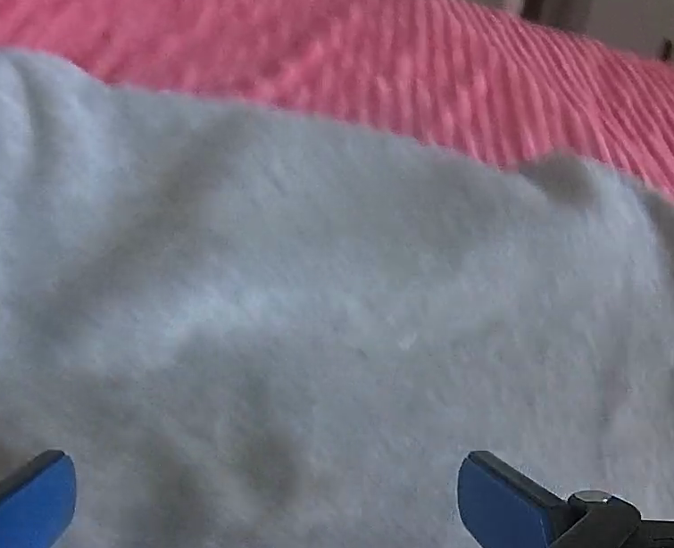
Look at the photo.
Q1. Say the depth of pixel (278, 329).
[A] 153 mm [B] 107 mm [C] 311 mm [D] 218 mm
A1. [D]

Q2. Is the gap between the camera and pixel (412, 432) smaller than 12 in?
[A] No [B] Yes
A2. [B]

